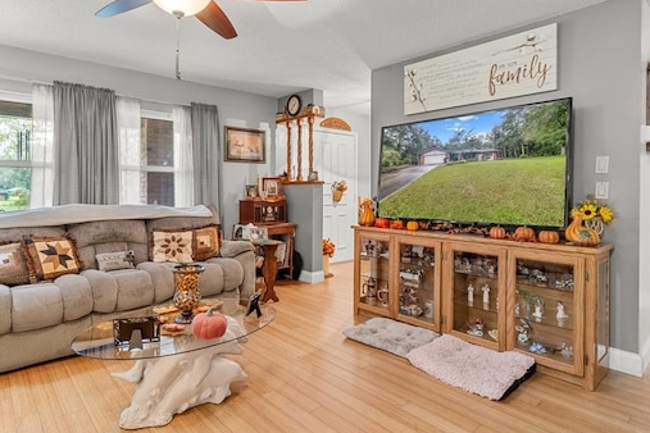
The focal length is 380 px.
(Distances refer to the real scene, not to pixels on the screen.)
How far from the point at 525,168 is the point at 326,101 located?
3.33m

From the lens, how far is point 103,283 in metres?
2.79

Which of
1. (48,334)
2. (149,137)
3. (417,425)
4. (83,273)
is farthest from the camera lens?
(149,137)

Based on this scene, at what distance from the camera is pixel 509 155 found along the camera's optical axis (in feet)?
9.91

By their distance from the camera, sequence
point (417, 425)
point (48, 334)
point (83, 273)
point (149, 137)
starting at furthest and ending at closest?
point (149, 137) > point (83, 273) > point (48, 334) > point (417, 425)

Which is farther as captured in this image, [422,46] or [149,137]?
[149,137]

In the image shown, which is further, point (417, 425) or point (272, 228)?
point (272, 228)

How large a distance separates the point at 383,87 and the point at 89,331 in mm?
3379

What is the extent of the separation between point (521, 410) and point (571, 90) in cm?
220

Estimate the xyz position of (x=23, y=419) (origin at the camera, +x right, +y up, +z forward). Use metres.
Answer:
(-1.60, -1.07, 1.95)

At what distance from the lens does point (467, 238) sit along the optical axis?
119 inches

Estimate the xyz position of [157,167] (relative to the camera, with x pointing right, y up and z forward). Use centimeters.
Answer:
(-199, 59, 434)

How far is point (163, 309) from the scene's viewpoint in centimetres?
240

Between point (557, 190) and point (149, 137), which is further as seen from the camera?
point (149, 137)

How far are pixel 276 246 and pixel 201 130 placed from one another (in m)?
1.72

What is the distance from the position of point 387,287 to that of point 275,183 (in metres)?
2.19

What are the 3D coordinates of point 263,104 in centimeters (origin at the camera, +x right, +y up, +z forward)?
(-88, 159, 526)

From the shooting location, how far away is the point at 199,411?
6.86ft

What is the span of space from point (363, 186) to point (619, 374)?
4.58 meters

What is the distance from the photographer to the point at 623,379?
2.68 metres

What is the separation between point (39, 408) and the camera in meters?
2.06

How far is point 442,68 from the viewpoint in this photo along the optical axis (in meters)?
3.50

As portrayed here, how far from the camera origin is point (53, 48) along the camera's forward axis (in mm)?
3321
